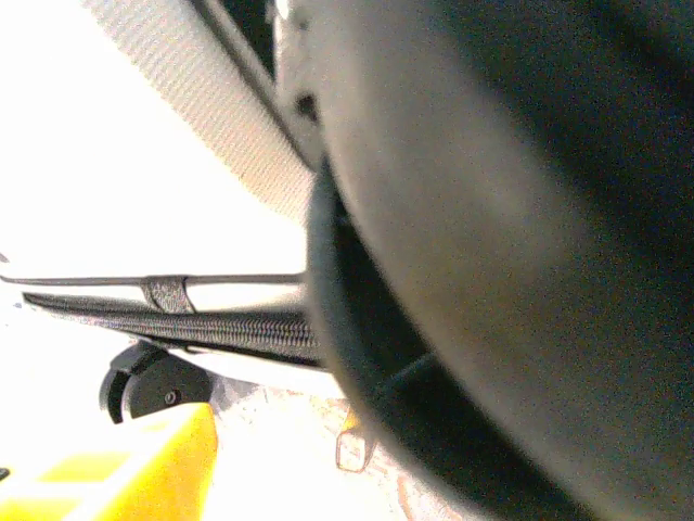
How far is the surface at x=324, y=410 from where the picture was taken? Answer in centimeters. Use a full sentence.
From the lens, the surface at x=324, y=410 is about 24.2 cm away.

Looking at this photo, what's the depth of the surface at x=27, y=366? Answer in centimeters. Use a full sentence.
From the lens, the surface at x=27, y=366 is about 49.0 cm away.

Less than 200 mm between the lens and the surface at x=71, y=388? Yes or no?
no

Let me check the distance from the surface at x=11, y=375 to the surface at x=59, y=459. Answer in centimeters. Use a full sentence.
The surface at x=11, y=375 and the surface at x=59, y=459 sit about 57.1 cm from each other.

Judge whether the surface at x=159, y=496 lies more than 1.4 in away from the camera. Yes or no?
yes

